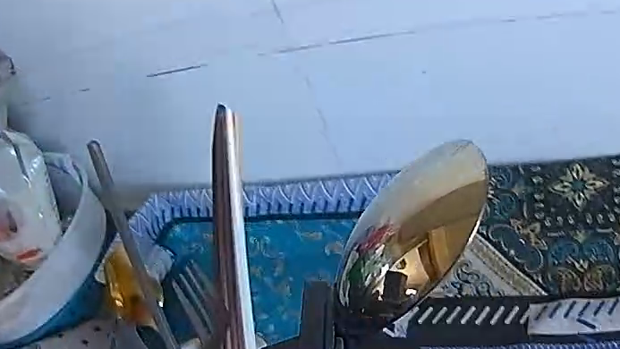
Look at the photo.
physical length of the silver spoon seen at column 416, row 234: 1.6 inches.
